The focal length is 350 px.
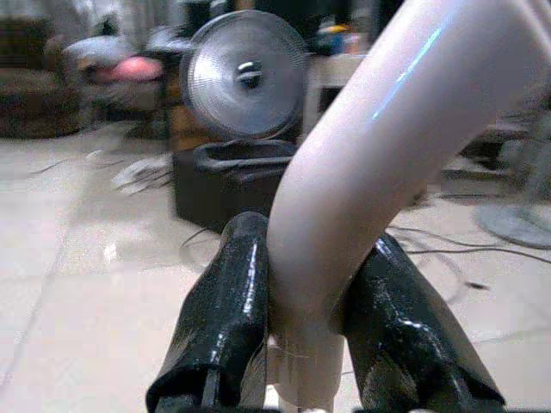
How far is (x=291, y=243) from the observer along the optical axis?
0.068 meters

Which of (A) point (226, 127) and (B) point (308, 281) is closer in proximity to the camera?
(B) point (308, 281)

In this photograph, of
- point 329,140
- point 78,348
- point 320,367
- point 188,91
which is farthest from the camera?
point 188,91

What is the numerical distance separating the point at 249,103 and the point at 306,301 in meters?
1.192

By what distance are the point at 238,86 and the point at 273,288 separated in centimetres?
118.3

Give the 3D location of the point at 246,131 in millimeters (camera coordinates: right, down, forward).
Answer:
(-107, -254, 1237)

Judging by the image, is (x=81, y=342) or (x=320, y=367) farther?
(x=81, y=342)

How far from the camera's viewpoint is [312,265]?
66 mm

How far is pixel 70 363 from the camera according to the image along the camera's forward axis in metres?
0.876

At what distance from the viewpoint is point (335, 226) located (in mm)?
63

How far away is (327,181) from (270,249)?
2.0 centimetres

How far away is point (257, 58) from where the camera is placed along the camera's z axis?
46.24 inches

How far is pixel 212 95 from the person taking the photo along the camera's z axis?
3.841 feet

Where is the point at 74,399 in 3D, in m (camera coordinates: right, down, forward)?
(-0.470, 0.456, 0.807)

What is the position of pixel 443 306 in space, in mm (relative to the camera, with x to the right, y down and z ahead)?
(31, 19, 64)

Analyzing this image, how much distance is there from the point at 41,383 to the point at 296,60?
118.4 cm

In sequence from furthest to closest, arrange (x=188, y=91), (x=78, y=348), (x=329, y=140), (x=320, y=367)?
(x=188, y=91) > (x=78, y=348) > (x=320, y=367) > (x=329, y=140)

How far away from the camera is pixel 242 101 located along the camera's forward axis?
1.193m

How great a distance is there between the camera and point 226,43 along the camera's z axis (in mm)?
1153

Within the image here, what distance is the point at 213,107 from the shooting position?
1183 millimetres

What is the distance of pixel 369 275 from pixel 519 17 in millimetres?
70

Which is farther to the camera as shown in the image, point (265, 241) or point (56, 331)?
point (56, 331)
